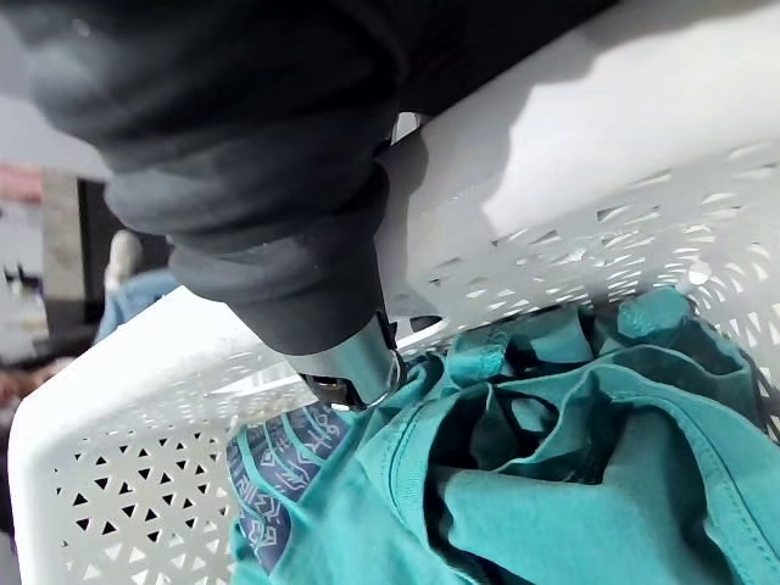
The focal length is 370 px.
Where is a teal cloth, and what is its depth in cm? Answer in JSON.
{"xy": [578, 445], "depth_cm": 11.1}
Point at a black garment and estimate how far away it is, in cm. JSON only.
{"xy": [239, 116], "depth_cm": 4.2}
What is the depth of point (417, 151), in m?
0.067
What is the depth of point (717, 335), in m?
0.129
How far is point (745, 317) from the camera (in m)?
0.113
